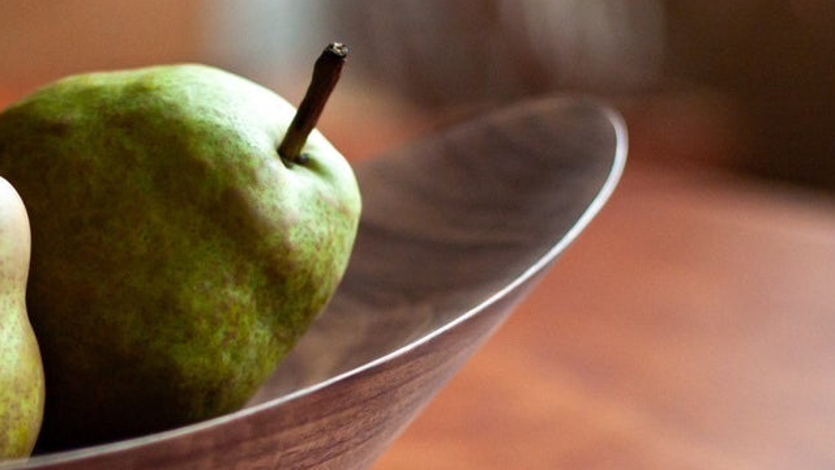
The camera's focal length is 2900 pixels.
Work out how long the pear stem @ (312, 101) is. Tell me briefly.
I'd put the pear stem @ (312, 101) at 2.4 cm.
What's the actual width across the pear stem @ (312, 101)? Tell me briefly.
Somewhere near 0.5 cm.
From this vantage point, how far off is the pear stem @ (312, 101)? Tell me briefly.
Somewhere near 53.4 cm.
